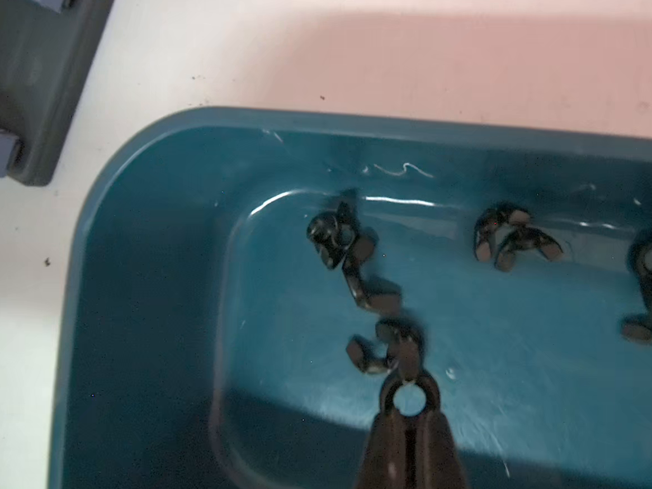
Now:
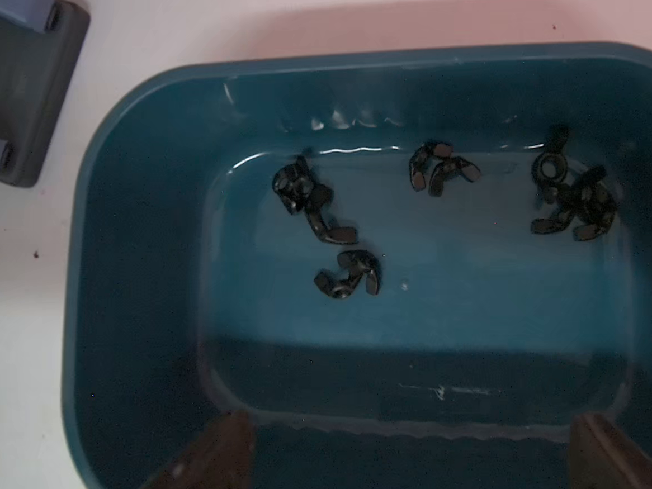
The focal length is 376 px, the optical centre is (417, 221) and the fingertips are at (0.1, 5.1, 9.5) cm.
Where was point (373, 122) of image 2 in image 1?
[435, 176]
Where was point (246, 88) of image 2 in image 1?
[283, 136]
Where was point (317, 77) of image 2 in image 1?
[373, 139]
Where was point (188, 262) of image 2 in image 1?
[206, 307]
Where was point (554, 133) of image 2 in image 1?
out of view
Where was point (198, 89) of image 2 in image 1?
[228, 127]
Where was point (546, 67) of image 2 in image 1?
out of view
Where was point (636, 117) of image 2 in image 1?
out of view
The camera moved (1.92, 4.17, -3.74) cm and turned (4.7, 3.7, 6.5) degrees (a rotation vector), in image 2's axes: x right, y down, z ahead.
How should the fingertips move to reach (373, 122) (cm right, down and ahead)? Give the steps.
Match in image 1: (435, 176)
Lens distortion: small
Without the rotation = (435, 176) rotated by (-4.7, -3.7, -6.5) degrees = (407, 207)
Disparity in y = 207 − 122 = 85 px
Pixels from centre = 207 − 221 = -14 px
Depth = (focal length × move down − pixels from centre × move ahead) / disparity = (376 × 4.17 − (-14) × (-3.74)) / 85 = (1567.92 − 52.36) / 85 = 1515.56 / 85 = 17.8 cm
Right of the camera ≈ -2.1 cm
Down from the camera ≈ -4.4 cm
From the fingertips = (right, down, depth) − fingertips = (-2.1, -4.4, 17.8) − (0.1, 5.1, 9.5) = (-2.2, -9.5, 8.3) cm
Between the fingers? no
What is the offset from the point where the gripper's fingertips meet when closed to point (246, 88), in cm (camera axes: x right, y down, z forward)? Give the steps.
Match in image 1: (283, 136)
Lens distortion: small
Without the rotation = (283, 136) rotated by (-4.7, -3.7, -6.5) degrees = (250, 183)
Disparity in y = 183 − 88 = 95 px
Pixels from centre = 183 − 221 = -38 px
Depth = (focal length × move down − pixels from centre × move ahead) / disparity = (376 × 4.17 − (-38) × (-3.74)) / 95 = (1567.92 − 142.12) / 95 = 1425.8 / 95 = 15.0 cm
Right of the camera ≈ -6.9 cm
Down from the camera ≈ -5.0 cm
From the fingertips = (right, down, depth) − fingertips = (-6.9, -5.0, 15.0) − (0.1, 5.1, 9.5) = (-7.0, -10.1, 5.5) cm
Between the fingers? no
